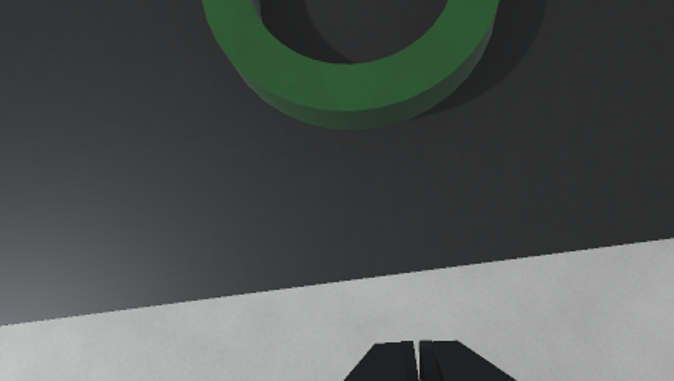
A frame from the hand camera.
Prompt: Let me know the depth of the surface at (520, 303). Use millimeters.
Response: 252mm

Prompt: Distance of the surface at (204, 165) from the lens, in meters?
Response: 0.274m

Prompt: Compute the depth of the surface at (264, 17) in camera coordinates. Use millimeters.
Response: 283mm

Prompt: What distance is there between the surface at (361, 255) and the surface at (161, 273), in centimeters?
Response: 7.3cm

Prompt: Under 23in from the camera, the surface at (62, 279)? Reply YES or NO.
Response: YES

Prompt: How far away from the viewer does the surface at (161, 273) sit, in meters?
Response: 0.268m

